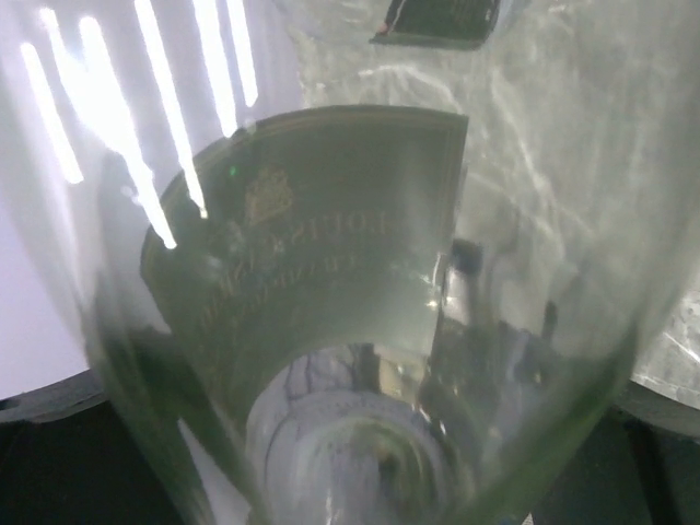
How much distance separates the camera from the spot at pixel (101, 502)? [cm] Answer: 7.8 centimeters.
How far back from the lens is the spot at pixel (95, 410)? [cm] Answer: 7.7 centimeters.
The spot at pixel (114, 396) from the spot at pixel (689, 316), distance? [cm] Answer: 28.7 centimeters.
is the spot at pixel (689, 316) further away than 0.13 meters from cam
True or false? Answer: True.
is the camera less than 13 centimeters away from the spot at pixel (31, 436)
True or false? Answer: True.
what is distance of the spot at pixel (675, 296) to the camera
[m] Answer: 0.257 meters.
